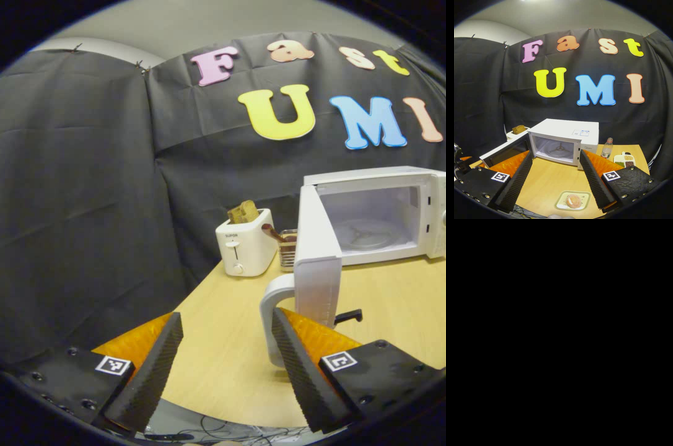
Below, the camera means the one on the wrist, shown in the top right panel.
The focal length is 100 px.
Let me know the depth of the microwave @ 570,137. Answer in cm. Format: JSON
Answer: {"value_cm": 46.8}
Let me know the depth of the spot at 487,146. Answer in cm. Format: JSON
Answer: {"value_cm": 89.5}
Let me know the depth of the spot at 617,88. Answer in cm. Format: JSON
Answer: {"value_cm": 73.5}
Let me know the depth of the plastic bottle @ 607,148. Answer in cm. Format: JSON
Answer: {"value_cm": 47.1}
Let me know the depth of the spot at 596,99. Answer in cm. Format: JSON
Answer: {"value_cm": 80.9}
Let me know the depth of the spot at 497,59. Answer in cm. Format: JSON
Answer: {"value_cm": 92.4}
